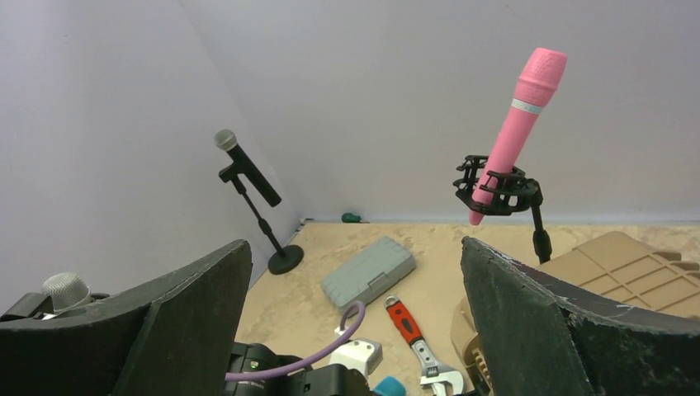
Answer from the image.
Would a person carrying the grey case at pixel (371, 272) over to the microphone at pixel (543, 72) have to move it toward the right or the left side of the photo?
right

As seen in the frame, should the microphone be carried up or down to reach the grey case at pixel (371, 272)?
down

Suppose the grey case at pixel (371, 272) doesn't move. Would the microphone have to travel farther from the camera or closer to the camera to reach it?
farther

